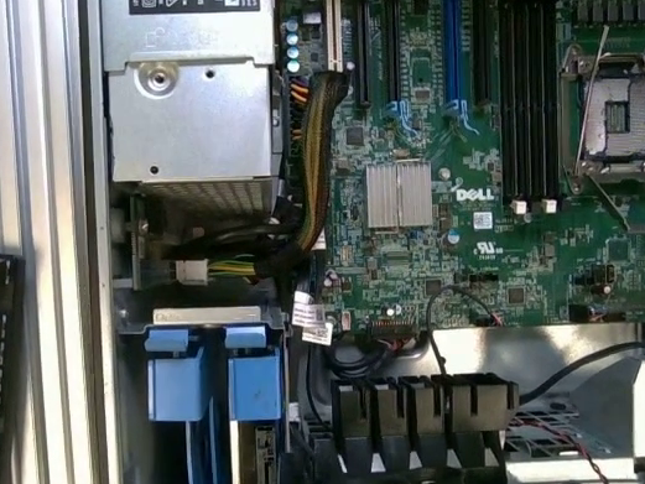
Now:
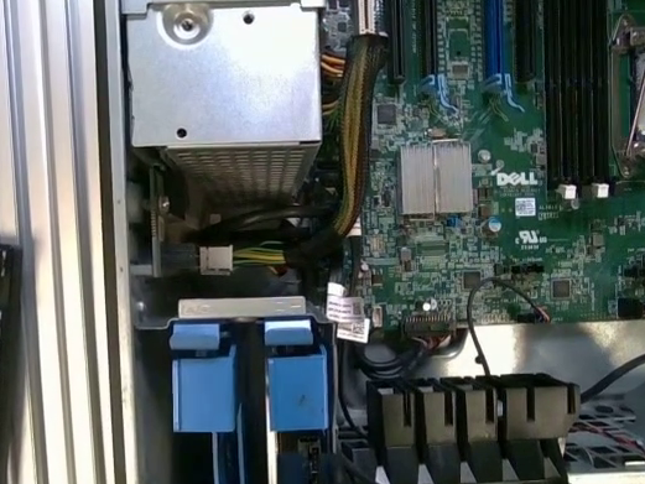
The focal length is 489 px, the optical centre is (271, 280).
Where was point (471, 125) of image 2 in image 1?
[432, 146]
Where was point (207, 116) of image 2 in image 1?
[176, 156]
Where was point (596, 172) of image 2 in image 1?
[547, 189]
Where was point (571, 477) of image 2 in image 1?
[509, 465]
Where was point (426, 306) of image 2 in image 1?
[390, 311]
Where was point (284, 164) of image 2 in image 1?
[247, 191]
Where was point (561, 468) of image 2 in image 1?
[500, 457]
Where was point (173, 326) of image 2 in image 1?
[149, 331]
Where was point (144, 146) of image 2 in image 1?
[122, 181]
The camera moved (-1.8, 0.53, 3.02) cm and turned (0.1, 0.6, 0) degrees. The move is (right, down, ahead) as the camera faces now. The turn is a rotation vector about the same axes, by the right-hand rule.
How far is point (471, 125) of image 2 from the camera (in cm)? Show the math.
Match in image 1: (432, 146)
Lens distortion: small
Corrected for the turn = (432, 146) rotated by (-0.1, -0.6, 0) degrees = (426, 147)
Shift in x = 426 - 471 = -45 px
Pixels from centre = 426 - 271 = 155 px
Depth = (focal length * move right - pixels from centre * move ahead) / shift = (489 * (-1.8) - 155 * 3.02) / (-45) = (-880.2 - 468.1) / (-45) = -1348.3 / (-45) = 30.0 cm
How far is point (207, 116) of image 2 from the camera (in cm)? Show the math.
Match in image 1: (176, 156)
Lens distortion: small
Corrected for the turn = (176, 156) rotated by (-0.1, -0.6, 0) degrees = (171, 157)
Shift in y = 157 - 116 = 41 px
Pixels from centre = 157 - 280 = -123 px
Depth = (focal length * move down - pixels from centre * move ahead) / shift = (489 * 0.53 - (-123) * 3.02) / 41 = (259.17 - (-371.46)) / 41 = 630.63 / 41 = 15.4 cm
